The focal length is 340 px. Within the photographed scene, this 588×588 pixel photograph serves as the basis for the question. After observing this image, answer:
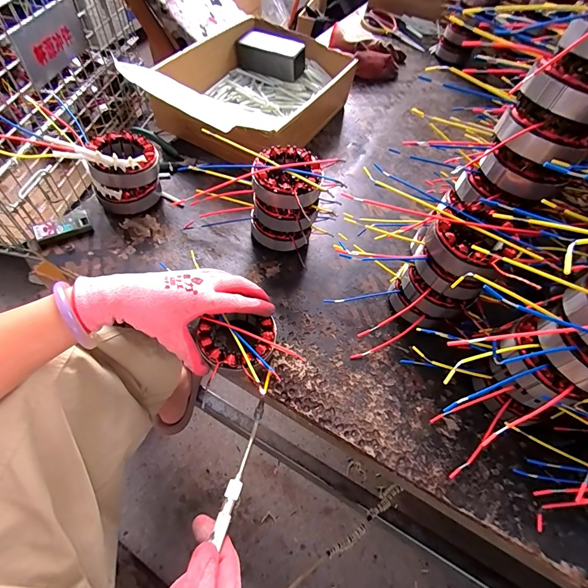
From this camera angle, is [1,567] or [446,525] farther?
[446,525]

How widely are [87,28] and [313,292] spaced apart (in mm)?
1160

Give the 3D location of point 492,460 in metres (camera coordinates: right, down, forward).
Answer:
(0.213, 0.179, 0.371)

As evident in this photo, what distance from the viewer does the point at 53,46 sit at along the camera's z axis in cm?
84.8

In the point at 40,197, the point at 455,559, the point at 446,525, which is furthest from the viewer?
the point at 40,197

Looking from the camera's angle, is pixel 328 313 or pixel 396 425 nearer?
pixel 396 425

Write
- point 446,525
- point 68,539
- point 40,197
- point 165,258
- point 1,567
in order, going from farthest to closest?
point 40,197 → point 446,525 → point 165,258 → point 68,539 → point 1,567

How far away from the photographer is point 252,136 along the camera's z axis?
483 millimetres

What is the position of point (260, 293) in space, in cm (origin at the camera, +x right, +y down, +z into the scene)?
(-3.8, 0.0, 39.0)

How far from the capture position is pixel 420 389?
0.407 meters

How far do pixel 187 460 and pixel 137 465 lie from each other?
116 millimetres

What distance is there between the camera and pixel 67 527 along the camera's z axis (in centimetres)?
35.5

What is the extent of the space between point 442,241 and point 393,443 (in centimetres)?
21.7

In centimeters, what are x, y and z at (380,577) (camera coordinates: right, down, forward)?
(18.5, 60.8, 74.4)

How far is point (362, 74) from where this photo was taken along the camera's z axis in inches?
30.38

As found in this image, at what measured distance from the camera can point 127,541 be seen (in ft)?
2.458

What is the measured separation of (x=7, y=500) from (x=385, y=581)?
75.5cm

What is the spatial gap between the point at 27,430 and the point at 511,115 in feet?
1.826

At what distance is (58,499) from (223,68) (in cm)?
71.9

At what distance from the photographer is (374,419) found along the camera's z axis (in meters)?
0.381

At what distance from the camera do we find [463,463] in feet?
1.173

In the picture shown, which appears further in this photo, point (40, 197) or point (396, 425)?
point (40, 197)

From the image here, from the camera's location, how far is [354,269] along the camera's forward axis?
0.492 meters
